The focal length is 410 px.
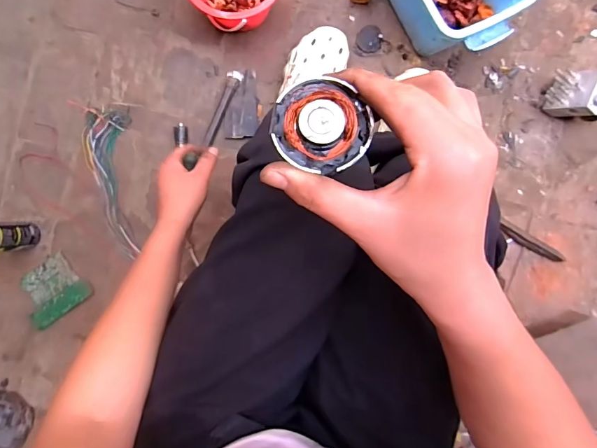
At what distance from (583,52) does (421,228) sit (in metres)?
0.863

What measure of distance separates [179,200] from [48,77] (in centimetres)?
52.2

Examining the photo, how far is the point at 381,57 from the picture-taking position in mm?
789

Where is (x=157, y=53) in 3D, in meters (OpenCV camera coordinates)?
(-0.284, -0.343, 0.775)

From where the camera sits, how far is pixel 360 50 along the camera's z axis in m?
0.782

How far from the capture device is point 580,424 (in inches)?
12.17

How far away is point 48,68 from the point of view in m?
0.768

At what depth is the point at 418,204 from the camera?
0.647ft

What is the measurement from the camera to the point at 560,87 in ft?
2.528

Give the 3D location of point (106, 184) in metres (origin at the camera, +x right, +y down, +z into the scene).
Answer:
(-0.374, -0.081, 0.783)

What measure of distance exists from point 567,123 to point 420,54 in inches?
12.54

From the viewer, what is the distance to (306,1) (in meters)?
0.775

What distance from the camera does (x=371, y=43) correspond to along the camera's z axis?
2.565 ft

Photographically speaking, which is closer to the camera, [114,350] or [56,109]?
[114,350]

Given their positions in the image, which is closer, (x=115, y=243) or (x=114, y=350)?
(x=114, y=350)

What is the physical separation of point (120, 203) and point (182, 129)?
0.616 ft

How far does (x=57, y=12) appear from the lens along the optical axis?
758 millimetres

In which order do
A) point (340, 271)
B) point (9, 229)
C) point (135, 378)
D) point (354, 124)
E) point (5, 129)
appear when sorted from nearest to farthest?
point (354, 124), point (340, 271), point (135, 378), point (9, 229), point (5, 129)

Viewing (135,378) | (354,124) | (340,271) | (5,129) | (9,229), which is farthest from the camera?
(5,129)

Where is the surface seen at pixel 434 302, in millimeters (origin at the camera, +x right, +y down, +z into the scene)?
(73, 40, 229)

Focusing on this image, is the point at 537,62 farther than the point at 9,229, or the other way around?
the point at 537,62

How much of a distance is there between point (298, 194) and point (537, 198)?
2.575 ft

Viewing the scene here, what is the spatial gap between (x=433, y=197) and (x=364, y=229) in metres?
0.039
